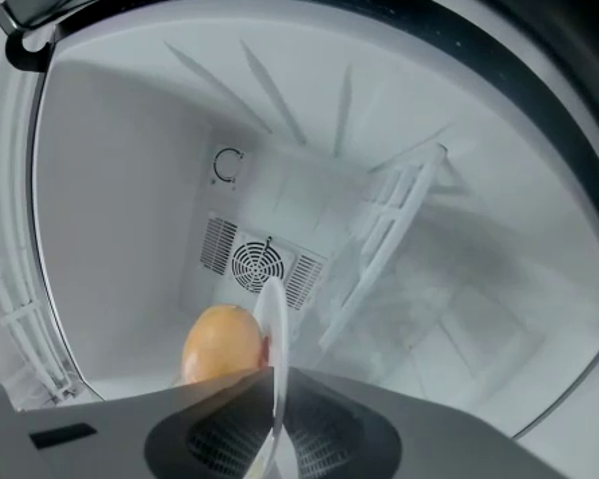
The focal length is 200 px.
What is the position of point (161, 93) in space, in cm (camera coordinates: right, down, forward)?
(-12.4, -14.3, 14.8)

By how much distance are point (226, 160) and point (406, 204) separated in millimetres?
246

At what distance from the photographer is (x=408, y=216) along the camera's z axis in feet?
0.294

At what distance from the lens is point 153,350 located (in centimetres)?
24.8

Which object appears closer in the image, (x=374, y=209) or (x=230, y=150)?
(x=374, y=209)

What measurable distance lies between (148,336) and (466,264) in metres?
0.496

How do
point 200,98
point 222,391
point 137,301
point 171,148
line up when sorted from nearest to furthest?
point 222,391 → point 200,98 → point 171,148 → point 137,301

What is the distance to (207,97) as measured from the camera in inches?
5.56

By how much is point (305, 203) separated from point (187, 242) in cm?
20.0

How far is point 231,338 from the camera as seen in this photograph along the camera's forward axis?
0.409 feet

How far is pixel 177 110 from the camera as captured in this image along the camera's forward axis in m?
0.179

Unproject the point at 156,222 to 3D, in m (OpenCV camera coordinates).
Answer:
(-0.183, -0.027, 0.226)

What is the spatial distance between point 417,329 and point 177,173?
1.284ft

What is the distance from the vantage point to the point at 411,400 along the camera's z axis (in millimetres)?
60

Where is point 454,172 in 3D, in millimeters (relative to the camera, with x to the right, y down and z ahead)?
(82, -37, 95)

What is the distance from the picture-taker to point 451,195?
0.127 m

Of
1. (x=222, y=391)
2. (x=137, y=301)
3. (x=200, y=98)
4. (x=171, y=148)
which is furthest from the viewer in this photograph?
(x=137, y=301)

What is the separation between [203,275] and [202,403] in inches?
11.31

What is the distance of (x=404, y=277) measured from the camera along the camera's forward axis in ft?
0.875

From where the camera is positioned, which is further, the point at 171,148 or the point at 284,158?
the point at 284,158

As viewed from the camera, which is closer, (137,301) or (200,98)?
(200,98)

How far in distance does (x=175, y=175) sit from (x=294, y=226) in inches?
6.64

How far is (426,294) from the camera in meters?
0.262
